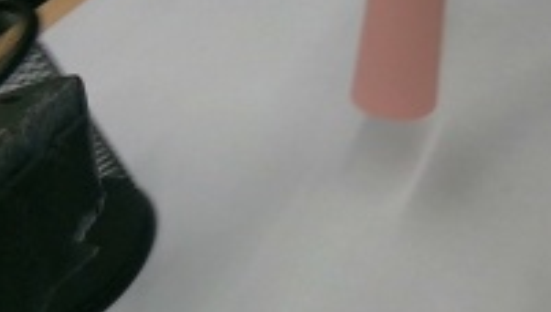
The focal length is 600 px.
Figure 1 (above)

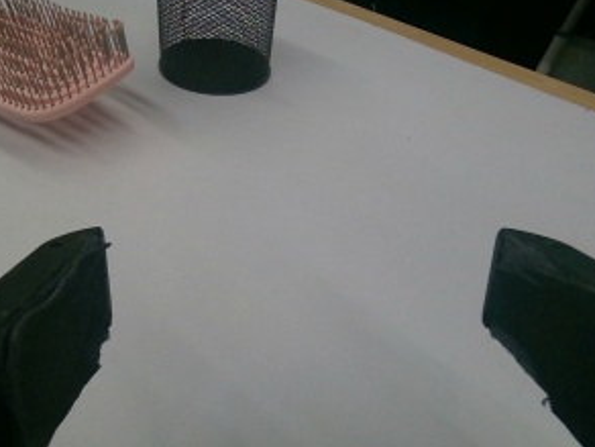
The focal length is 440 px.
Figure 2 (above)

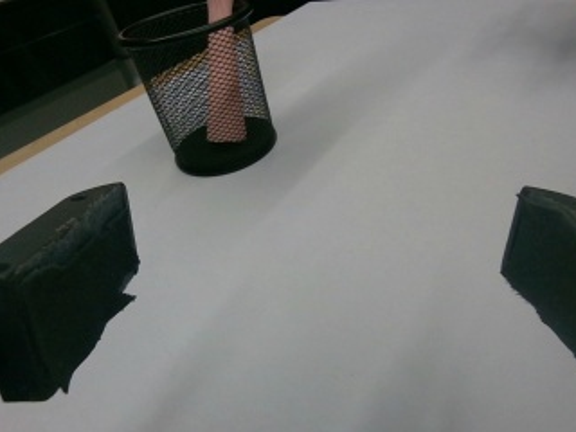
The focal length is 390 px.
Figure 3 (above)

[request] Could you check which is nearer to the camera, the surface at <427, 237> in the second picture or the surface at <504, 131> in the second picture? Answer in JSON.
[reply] {"answer": "surface at <427, 237> in the second picture"}
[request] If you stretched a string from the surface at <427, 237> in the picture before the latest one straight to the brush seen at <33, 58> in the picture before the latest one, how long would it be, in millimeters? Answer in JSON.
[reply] {"answer_mm": 226}
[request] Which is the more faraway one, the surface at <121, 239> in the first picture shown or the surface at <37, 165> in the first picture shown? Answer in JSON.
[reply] {"answer": "surface at <121, 239> in the first picture shown"}
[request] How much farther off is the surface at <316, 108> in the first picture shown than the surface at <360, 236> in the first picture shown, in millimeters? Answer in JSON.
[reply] {"answer_mm": 64}
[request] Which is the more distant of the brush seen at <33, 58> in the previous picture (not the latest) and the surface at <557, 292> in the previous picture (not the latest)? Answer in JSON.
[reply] {"answer": "brush seen at <33, 58> in the previous picture (not the latest)"}
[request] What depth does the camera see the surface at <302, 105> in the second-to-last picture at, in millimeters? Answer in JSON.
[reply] {"answer_mm": 308}
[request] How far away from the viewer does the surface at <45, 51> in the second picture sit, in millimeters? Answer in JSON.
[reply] {"answer_mm": 222}
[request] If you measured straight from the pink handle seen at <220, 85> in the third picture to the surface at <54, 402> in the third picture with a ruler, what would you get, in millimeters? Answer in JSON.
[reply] {"answer_mm": 196}
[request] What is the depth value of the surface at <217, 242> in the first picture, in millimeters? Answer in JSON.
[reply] {"answer_mm": 242}
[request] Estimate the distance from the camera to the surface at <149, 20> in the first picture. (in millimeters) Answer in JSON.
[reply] {"answer_mm": 414}
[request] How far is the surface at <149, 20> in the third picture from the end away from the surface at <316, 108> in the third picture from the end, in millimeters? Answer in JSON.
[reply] {"answer_mm": 181}
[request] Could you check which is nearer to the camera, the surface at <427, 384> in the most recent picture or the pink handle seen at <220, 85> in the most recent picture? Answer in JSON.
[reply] {"answer": "surface at <427, 384> in the most recent picture"}
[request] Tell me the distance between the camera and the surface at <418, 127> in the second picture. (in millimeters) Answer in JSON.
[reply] {"answer_mm": 309}
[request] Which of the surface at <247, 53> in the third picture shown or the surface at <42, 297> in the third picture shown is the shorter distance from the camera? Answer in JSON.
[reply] {"answer": "surface at <42, 297> in the third picture shown"}
